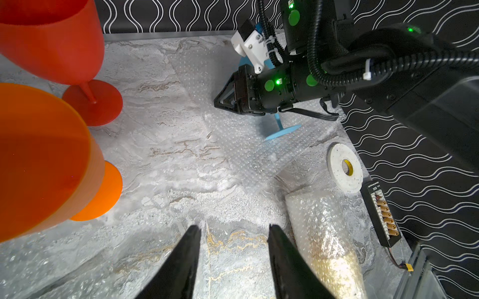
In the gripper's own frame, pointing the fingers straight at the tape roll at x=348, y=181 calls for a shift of 28.9 centimetres right and 19.0 centimetres down.
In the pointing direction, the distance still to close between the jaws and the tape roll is 28.1 centimetres.
